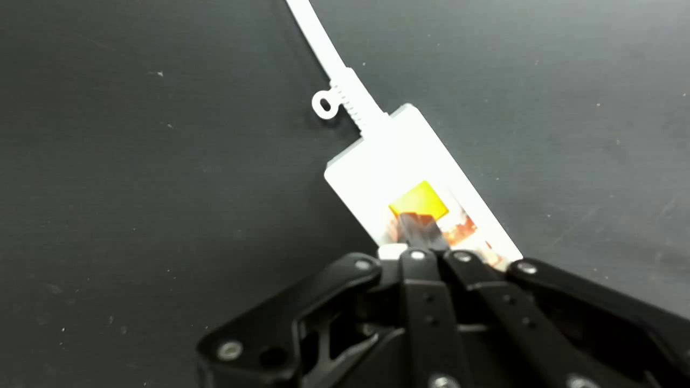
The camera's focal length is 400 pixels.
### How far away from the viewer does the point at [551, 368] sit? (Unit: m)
0.073 meters

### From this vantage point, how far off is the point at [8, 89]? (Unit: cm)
20.9 centimeters

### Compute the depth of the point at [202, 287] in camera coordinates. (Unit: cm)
23.3 centimeters

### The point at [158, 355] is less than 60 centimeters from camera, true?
Yes

